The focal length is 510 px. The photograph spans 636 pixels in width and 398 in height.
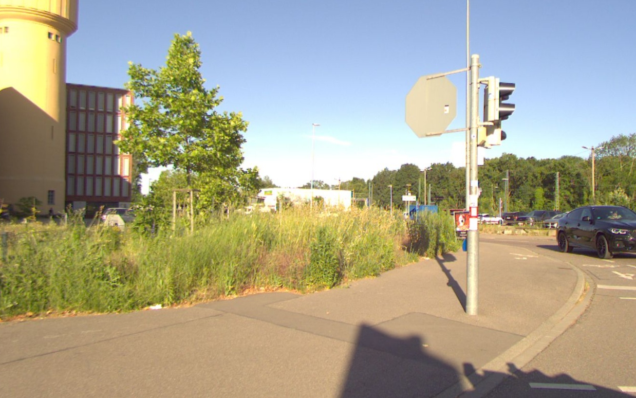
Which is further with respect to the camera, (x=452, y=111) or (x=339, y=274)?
(x=339, y=274)

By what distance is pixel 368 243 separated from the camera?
10.6 metres

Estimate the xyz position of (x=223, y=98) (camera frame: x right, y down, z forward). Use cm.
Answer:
(-309, -318, 1689)

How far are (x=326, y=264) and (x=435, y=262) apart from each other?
440 centimetres

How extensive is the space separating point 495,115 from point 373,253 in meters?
4.32

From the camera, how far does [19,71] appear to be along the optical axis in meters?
68.5

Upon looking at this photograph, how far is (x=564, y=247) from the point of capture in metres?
18.8

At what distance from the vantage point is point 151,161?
16.3m

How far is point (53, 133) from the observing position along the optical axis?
71.3m

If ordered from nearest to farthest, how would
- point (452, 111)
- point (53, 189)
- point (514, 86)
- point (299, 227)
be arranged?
point (514, 86), point (452, 111), point (299, 227), point (53, 189)

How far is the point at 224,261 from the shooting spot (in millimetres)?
8006

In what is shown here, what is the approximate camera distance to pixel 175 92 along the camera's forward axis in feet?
50.6

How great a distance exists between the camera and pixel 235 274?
8.22m

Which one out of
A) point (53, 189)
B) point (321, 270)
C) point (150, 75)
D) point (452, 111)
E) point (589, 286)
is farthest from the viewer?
point (53, 189)

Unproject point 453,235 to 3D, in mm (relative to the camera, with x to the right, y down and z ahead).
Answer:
(4086, 1048, 15160)

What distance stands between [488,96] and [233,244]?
484cm

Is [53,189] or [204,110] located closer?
[204,110]

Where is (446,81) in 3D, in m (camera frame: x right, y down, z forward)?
(1.87, -1.64, 7.30)

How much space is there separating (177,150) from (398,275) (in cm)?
919

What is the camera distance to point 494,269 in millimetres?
10569

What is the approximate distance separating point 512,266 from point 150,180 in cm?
5781

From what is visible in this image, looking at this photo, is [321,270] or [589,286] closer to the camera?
[321,270]

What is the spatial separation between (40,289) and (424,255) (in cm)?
886
